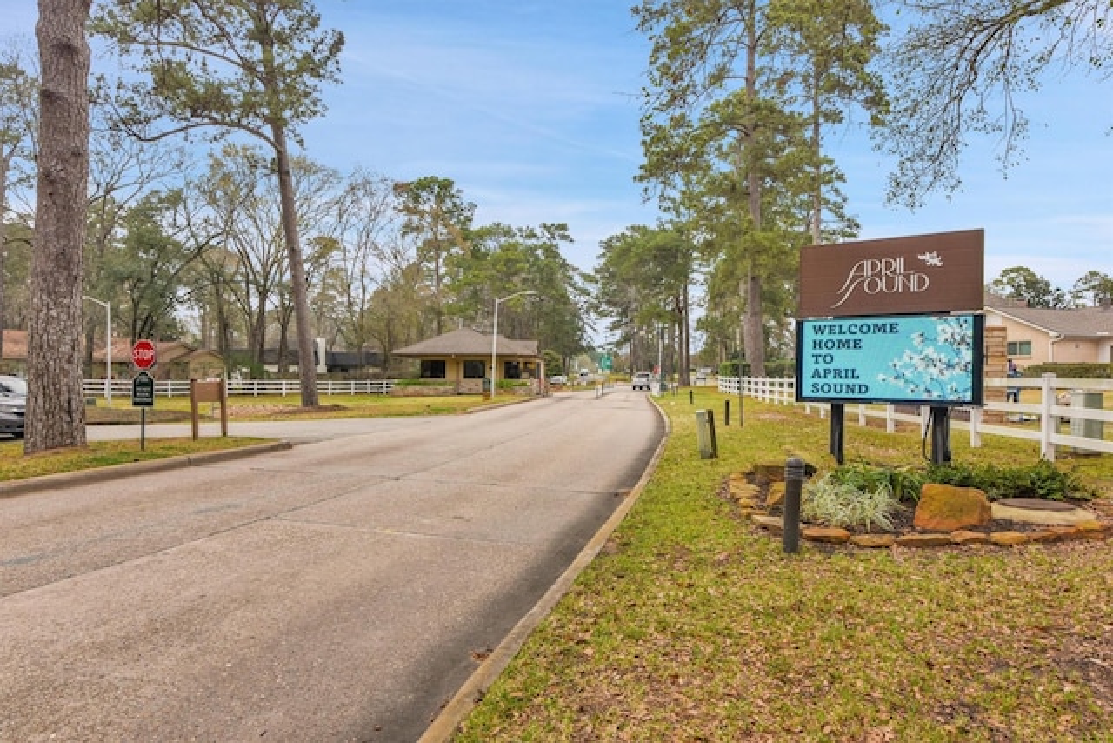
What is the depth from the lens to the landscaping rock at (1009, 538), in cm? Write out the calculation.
Edges: (988, 538), (1029, 538)
True size across the view ≈ 35.0 cm
Size in pixels = 1029 - 988 = 41 px
Focal length ≈ 620 px
Depth = focal length * true size / size in pixels = 620 * 35.0 / 41 = 529.3 cm
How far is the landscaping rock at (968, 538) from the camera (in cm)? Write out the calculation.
Edges: (949, 537), (987, 537)
True size across the view ≈ 32.6 cm
Size in pixels = 987 - 949 = 38 px
Depth = focal length * true size / size in pixels = 620 * 32.6 / 38 = 531.9 cm
